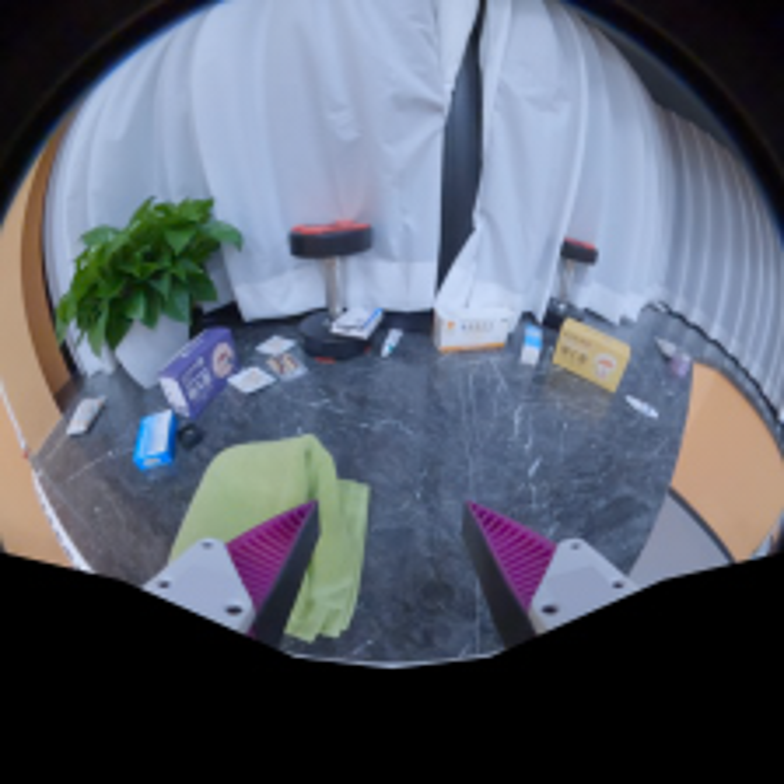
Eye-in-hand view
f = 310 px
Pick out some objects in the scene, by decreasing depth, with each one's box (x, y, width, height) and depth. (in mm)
- white orange box: [434, 308, 80, 46], 648 mm
- small blue white box: [522, 326, 20, 38], 640 mm
- small black object: [298, 312, 73, 48], 588 mm
- yellow box: [553, 318, 77, 74], 563 mm
- white packet: [228, 368, 48, 28], 554 mm
- black red round stool: [290, 220, 81, 140], 477 mm
- purple box: [158, 329, 80, 91], 473 mm
- small black object: [178, 424, 25, 24], 420 mm
- blue box: [133, 410, 42, 62], 386 mm
- green towel: [168, 434, 203, 206], 302 mm

